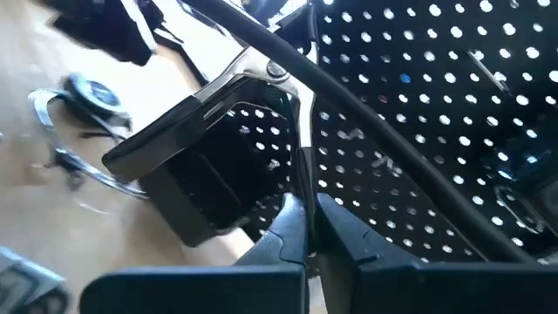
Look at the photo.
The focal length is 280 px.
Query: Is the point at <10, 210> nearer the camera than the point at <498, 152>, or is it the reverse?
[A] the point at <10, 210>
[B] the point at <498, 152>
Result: A
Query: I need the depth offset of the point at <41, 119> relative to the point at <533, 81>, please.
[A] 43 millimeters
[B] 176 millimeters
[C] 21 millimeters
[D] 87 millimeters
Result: A
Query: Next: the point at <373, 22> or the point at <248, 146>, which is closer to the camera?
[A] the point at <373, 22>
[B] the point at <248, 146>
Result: A
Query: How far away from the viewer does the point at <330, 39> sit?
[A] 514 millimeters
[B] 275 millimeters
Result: B
